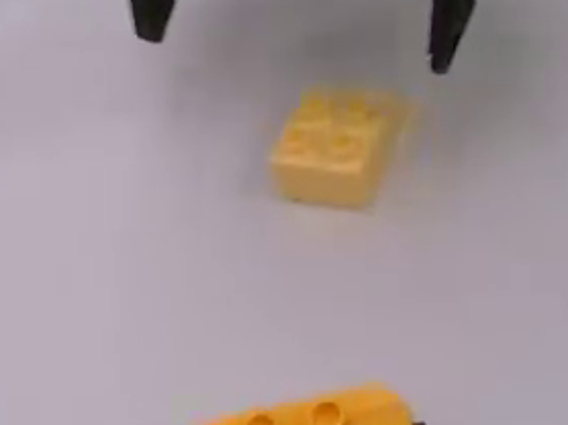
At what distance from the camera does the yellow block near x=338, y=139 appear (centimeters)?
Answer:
The depth is 25.1 centimeters.
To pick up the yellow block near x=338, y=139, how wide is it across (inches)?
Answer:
roughly 1.3 inches
